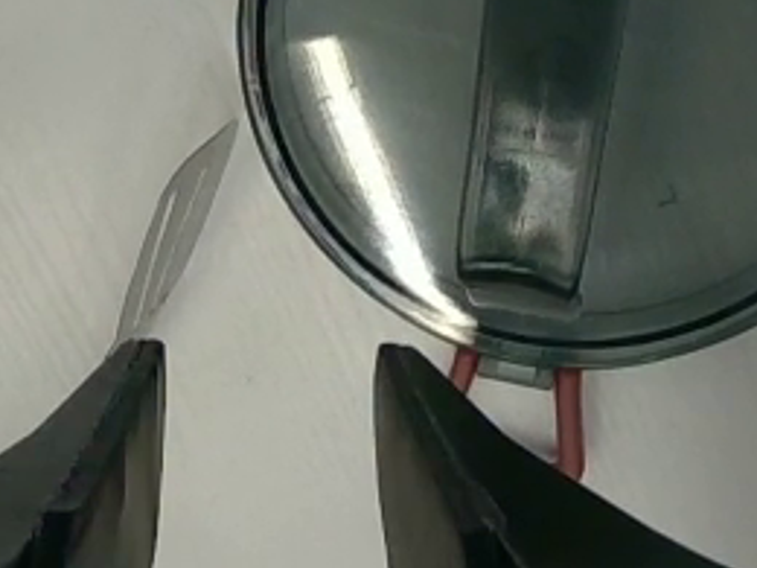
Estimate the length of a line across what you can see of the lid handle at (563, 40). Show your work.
Actual span ≈ 2.4 cm
Opposite edges: (484, 27), (618, 50)
Span in the image = sqrt((618 - 484)^2 + (50 - 27)^2) = 136 px
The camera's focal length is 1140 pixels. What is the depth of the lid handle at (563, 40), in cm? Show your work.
Depth = focal length * actual span / span in the image = 1140 * 2.4 / 136 = 20.1 cm
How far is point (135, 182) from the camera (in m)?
0.293
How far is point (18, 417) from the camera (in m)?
0.335
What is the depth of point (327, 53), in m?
0.252
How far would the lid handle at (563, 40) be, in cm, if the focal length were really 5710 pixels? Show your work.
Depth = focal length * actual span / span in the image = 5710 * 2.4 / 136 = 100.8 cm
